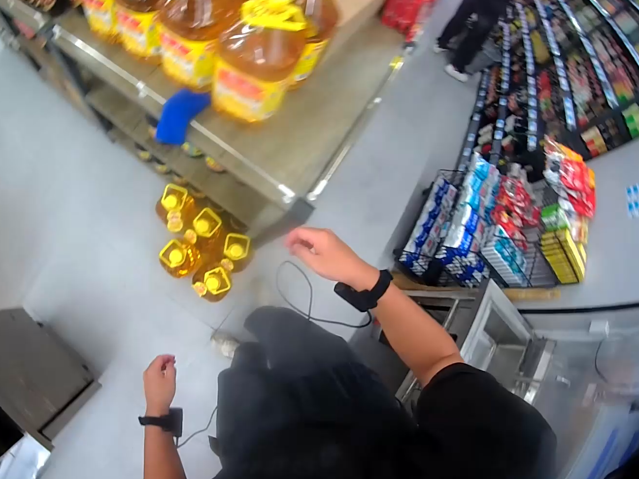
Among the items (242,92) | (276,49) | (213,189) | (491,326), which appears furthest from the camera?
(491,326)

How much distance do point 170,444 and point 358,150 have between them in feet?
5.575

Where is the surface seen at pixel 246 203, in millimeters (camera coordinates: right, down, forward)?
(-248, -123, 985)

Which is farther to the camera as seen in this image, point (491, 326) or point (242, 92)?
point (491, 326)

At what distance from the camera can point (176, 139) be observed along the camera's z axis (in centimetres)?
57.0

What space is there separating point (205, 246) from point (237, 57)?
2.669 ft

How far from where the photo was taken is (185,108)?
1.833 feet

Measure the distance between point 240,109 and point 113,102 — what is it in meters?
0.704

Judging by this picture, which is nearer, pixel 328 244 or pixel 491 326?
pixel 328 244

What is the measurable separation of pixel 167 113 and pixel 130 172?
2.646 ft

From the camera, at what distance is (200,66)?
497 mm

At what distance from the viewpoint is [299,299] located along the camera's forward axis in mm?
1362

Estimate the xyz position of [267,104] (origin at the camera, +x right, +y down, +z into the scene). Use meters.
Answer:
(-0.098, -0.268, 0.542)

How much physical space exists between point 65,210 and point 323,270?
4.461ft

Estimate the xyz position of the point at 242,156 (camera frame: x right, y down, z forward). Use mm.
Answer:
(-158, -173, 589)

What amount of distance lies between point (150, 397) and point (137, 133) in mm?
902

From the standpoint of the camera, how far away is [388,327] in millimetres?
463

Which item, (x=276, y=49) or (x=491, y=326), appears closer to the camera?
(x=276, y=49)

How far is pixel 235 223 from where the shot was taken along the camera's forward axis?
4.026ft

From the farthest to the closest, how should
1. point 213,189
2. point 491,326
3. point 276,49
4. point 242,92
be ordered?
point 491,326 > point 213,189 > point 242,92 > point 276,49

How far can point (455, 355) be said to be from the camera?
1.455 ft

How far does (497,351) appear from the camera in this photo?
48.64 inches

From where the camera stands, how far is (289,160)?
661 mm
